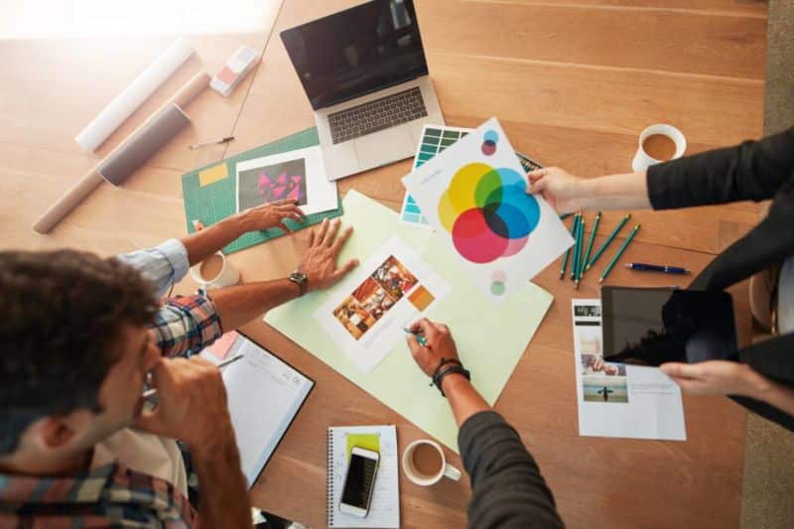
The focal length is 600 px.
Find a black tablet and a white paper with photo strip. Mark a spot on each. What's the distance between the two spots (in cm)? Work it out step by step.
Black tablet: pixel (667, 326), depth ~ 115.6 cm
White paper with photo strip: pixel (620, 388), depth ~ 118.5 cm
Offset in the image plane ~ 14.9 cm
Depth offset = 118.5 - 115.6 = 2.9 cm
Distance = sqrt(offset in the image plane**2 + depth offset**2) = sqrt(14.9**2 + 2.9**2) = 15.2 cm
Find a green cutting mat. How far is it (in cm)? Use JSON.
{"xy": [225, 194], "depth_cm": 150.8}
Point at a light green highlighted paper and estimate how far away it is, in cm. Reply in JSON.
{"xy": [456, 310], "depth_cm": 128.2}
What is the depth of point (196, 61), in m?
1.661
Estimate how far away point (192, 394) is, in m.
1.097
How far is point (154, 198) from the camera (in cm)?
154.7
